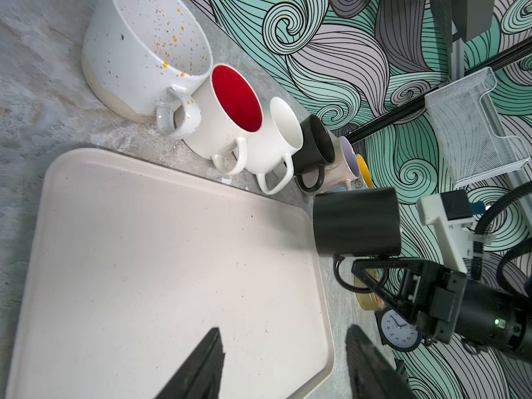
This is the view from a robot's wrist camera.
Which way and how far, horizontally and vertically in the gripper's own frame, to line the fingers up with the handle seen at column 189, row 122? It's 82 mm left and 61 mm up in the gripper's frame.
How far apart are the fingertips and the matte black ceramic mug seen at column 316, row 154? approx 314 mm
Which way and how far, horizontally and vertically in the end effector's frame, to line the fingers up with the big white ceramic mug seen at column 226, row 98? You'd move 73 mm left and 74 mm up.
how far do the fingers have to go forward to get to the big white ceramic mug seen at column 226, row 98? About 277 mm.
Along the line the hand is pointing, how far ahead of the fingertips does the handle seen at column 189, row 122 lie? The handle seen at column 189, row 122 is 153 mm ahead.
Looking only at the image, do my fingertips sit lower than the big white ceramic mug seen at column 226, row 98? Yes.
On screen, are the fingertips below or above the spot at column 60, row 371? The fingertips appear above the spot at column 60, row 371 in the picture.
